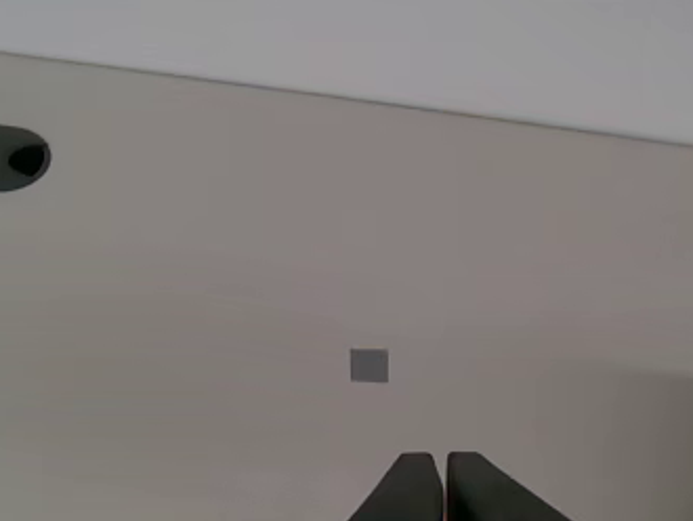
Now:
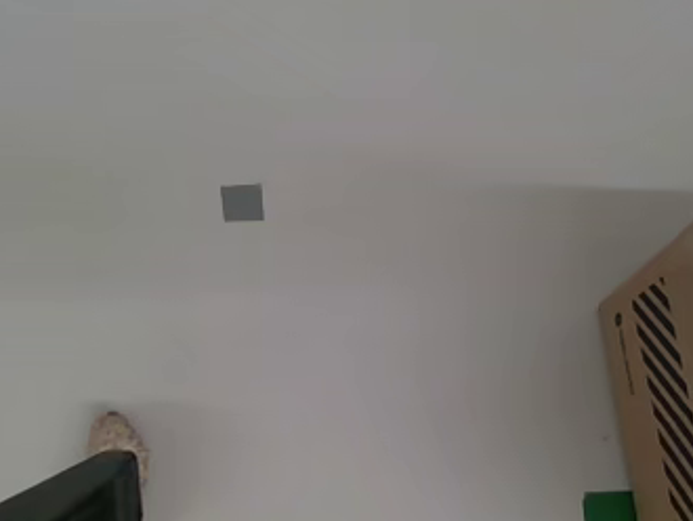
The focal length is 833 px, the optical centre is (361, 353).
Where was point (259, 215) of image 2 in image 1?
[382, 379]
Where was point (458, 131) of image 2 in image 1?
[579, 316]
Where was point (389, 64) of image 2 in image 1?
[515, 253]
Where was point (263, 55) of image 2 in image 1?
[399, 238]
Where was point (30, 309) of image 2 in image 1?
[165, 444]
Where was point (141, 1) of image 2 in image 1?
[294, 187]
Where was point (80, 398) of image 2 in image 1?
out of view
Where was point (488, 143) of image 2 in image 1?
[607, 330]
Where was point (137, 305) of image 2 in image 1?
[264, 450]
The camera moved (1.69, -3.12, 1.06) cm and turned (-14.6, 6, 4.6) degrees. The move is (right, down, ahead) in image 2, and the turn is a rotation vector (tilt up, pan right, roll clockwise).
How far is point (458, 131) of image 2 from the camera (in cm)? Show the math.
Same point in image 1: (579, 316)
Lens distortion: small
Without the rotation = (579, 316) rotated by (14.6, -6, -4.6) degrees = (483, 85)
Shift in y = 85 - 131 = -46 px
Pixels from centre = 85 - 353 = -268 px
Depth = (focal length * move down - pixels from centre * move ahead) / shift = (833 * (-3.12) - (-268) * 1.06) / (-46) = (-2598.96 - (-284.08)) / (-46) = -2314.88 / (-46) = 50.3 cm
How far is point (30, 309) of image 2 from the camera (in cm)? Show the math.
Same point in image 1: (165, 444)
Lens distortion: small
Without the rotation = (165, 444) rotated by (14.6, -6, -4.6) degrees = (69, 250)
Shift in y = 250 - 309 = -59 px
Pixels from centre = 250 - 353 = -103 px
Depth = (focal length * move down - pixels from centre * move ahead) / shift = (833 * (-3.12) - (-103) * 1.06) / (-59) = (-2598.96 - (-109.18)) / (-59) = -2489.78 / (-59) = 42.2 cm
